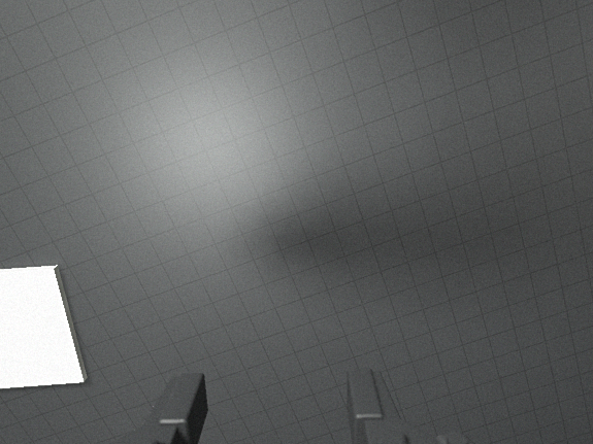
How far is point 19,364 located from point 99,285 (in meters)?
0.073

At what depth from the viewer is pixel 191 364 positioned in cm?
26.9

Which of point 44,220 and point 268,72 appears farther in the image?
point 44,220

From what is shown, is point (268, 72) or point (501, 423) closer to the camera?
point (268, 72)

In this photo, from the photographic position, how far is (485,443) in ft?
0.949

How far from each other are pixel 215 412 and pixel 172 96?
0.200 m

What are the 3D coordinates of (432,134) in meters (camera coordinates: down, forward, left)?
(-0.048, 0.228, -0.074)

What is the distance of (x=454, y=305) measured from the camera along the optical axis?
25.8 centimetres

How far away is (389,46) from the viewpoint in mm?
215

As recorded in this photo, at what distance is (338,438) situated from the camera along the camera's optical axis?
0.287 metres

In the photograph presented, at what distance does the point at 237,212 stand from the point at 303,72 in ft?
0.274

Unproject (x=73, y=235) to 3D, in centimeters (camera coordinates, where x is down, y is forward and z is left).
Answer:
(0.8, 24.4, 12.5)

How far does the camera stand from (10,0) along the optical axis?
8.26 inches

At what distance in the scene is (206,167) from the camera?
23.3 centimetres

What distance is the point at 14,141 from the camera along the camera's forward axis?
0.752 feet

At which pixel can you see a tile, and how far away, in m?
(4, 327), 0.256 m

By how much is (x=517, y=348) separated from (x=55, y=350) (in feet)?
0.945
